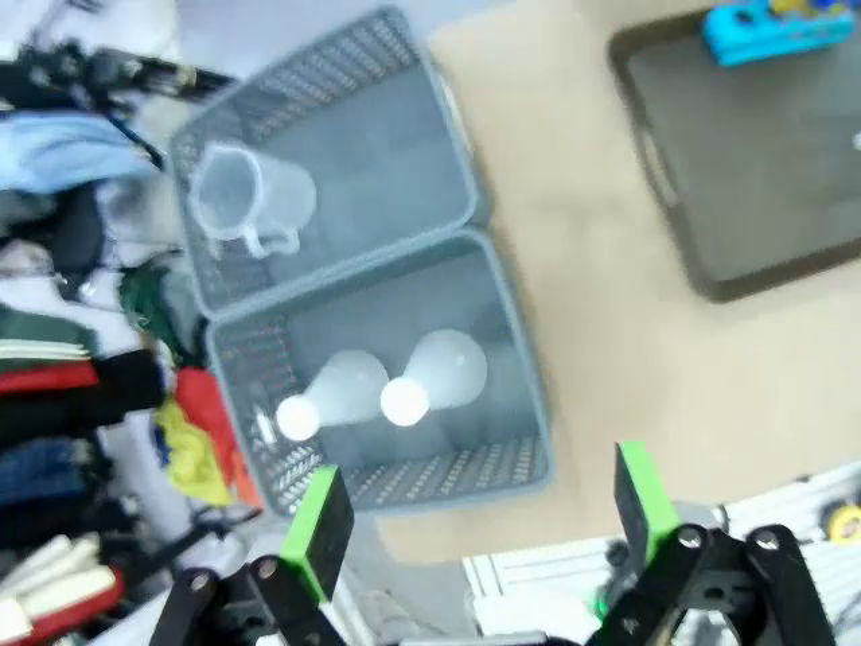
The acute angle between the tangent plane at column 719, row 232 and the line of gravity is 90 deg.
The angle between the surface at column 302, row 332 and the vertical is 88 deg.
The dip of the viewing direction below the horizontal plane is 70 deg.
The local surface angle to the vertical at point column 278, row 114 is 2 deg.
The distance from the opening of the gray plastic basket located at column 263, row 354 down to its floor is 11.9 centimeters.
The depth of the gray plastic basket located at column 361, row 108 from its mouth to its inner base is 11.9 centimeters.
